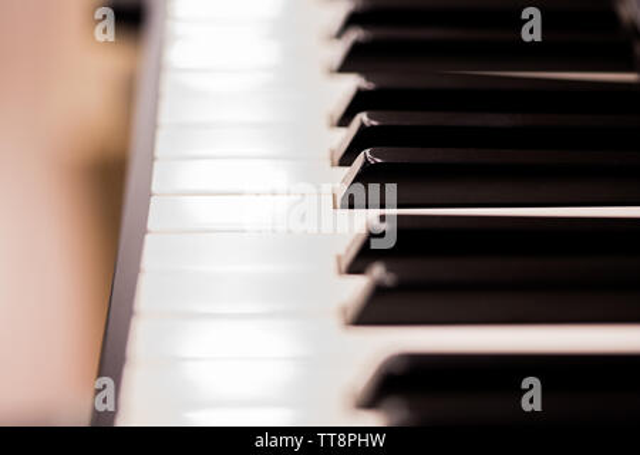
Edge to edge, the glossy black key surface at (482, 50) spans 11 millimeters.
Along its longest axis, the glossy black key surface at (482, 50) measures 84 millimeters.
The depth of the glossy black key surface at (482, 50) is 335 millimeters.
Measured from the camera, the white piano key at (251, 415) is 241 millimeters away.
The real-world distance between the glossy black key surface at (482, 50) and the white piano key at (251, 415) is approximately 144 millimeters.
